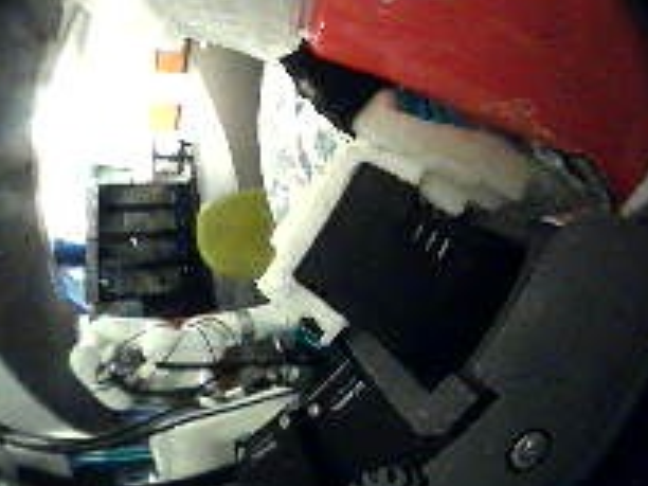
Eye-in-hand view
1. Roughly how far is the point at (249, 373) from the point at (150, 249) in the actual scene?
3.37 metres
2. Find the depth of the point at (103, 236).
2.55 metres
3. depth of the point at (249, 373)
0.77 metres
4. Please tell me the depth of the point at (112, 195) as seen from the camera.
2.72 metres
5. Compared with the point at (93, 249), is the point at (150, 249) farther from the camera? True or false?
true
